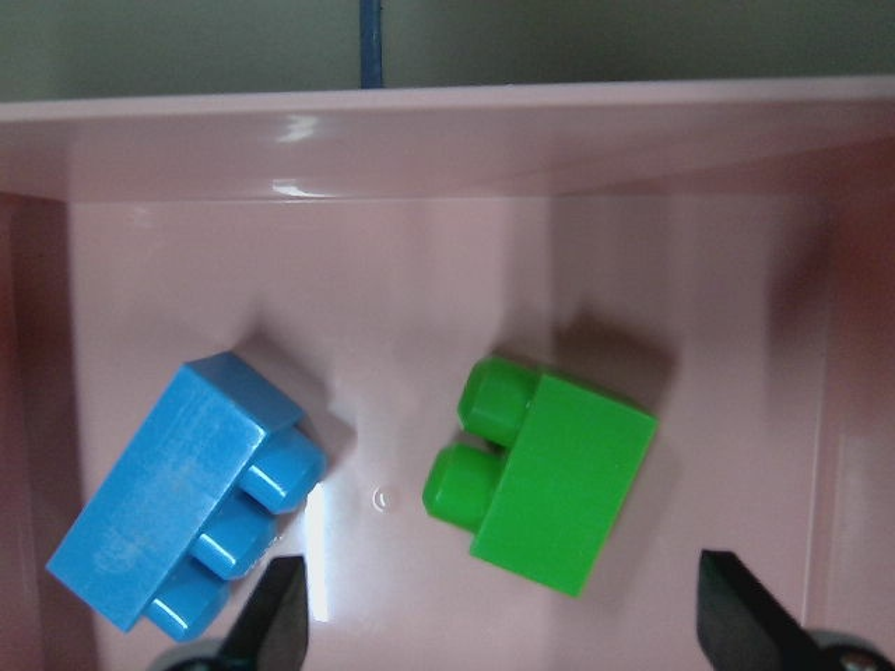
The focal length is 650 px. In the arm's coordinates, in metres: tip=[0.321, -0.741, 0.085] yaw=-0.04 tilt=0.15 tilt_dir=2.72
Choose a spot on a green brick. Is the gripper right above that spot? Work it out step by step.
Green brick: pixel (553, 475)
Going straight down, the gripper lands at: (508, 518)
Gap right in the image ≈ 0.013 m
Gap up in the image ≈ 0.014 m
Image right, in the arm's axes = (cos(yaw), sin(yaw)) = (cos(-0.04), sin(-0.04)) = (0.999, -0.040)
Image up, in the arm's axes = (-sin(yaw), cos(yaw)) = (0.040, 0.999)
Move = gap right · image right + gap up · image up = 0.013 · (0.999, -0.040) + 0.014 · (0.040, 0.999) = (0.014, 0.013) m
New position = tip + move = (0.321, -0.741) + (0.014, 0.013) = (0.335, -0.728) m
Distance to move = √(0.014² + 0.013²) = 0.019 m
Lined up (within 0.02 m)? 0.019 < 0.02, so yes
